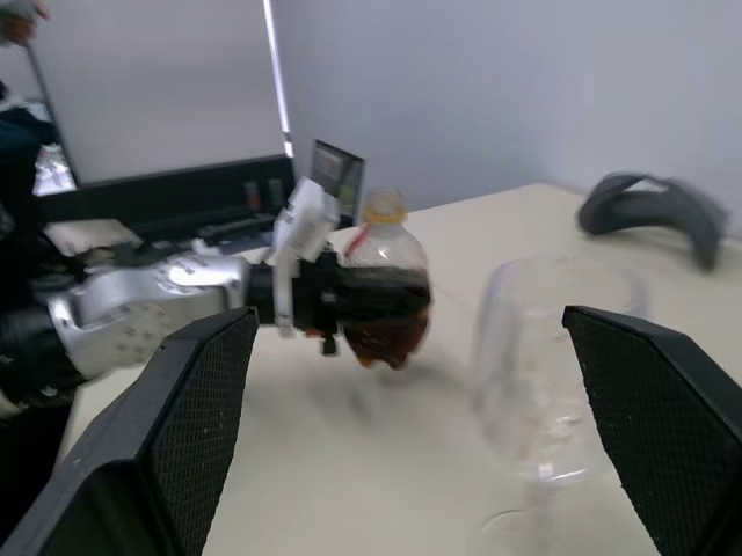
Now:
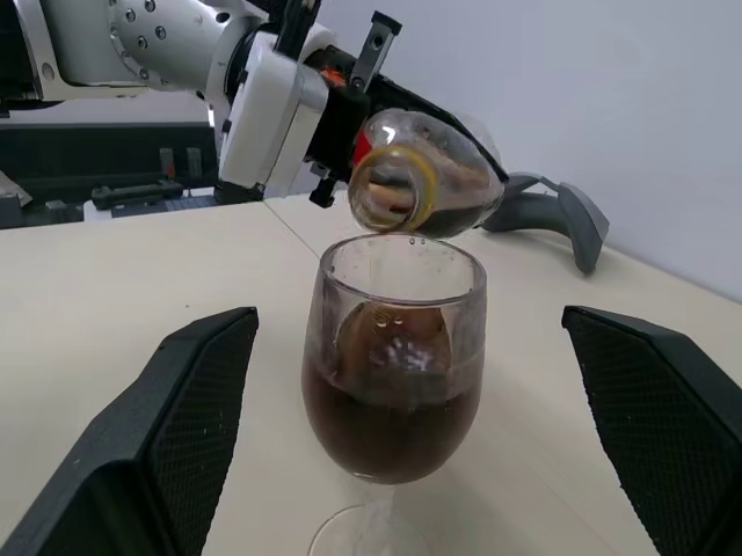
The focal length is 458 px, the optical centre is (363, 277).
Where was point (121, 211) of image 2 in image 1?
[228, 246]
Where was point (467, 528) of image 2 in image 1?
[630, 535]
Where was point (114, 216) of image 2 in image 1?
[222, 251]
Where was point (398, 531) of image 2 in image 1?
[559, 536]
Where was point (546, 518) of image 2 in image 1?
hidden
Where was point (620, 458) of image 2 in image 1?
on the gripper
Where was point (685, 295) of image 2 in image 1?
out of view
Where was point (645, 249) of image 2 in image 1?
out of view
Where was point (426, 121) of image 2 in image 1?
moved
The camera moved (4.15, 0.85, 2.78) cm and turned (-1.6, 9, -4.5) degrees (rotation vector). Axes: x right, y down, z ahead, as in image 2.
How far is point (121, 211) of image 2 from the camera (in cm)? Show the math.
Same point in image 1: (228, 246)
Lens distortion: small
Corrected for the turn = (228, 246) rotated by (1.6, -9, 4.5) degrees = (149, 217)
Shift in x = 149 - 121 = 28 px
Pixels from centre = 149 - 363 = -214 px
Depth = (focal length * move right - pixels from centre * move ahead) / shift = (458 * 4.15 - (-214) * 2.78) / 28 = (1900.7 - (-594.92)) / 28 = 2495.62 / 28 = 89.1 cm
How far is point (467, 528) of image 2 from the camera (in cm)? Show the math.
Same point in image 1: (630, 535)
Lens distortion: small
Corrected for the turn = (630, 535) rotated by (1.6, -9, 4.5) degrees = (520, 517)
Shift in x = 520 - 467 = 53 px
Pixels from centre = 520 - 363 = 157 px
Depth = (focal length * move right - pixels from centre * move ahead) / shift = (458 * 4.15 - 157 * 2.78) / 53 = (1900.7 - 436.46) / 53 = 1464.24 / 53 = 27.6 cm
